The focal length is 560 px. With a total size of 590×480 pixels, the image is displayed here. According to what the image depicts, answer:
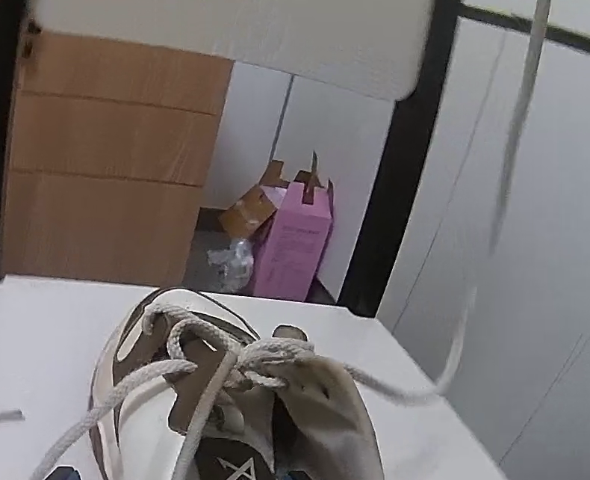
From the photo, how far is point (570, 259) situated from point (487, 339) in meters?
0.196

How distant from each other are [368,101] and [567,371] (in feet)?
2.340

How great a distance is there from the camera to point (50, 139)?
0.919 metres

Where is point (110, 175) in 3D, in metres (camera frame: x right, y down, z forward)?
(-0.334, -0.126, 0.993)

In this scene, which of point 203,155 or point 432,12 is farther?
point 203,155

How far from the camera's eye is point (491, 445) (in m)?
0.786

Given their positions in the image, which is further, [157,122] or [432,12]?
[157,122]

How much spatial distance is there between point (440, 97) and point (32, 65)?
0.706m

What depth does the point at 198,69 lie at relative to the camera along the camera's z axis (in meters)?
0.979

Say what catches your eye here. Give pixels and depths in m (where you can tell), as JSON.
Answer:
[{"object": "shoe", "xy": [232, 437]}, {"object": "table", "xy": [10, 357], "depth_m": 0.300}]

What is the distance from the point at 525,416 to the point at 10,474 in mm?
716

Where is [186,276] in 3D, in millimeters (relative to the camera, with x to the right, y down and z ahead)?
(-235, 77, 1196)

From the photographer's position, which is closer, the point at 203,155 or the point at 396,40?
the point at 396,40

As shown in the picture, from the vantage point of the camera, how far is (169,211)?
1.071 meters

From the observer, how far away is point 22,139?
0.897m

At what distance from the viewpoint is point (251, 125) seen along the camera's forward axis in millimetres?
1545

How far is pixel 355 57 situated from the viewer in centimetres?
42.3

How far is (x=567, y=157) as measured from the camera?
0.731m
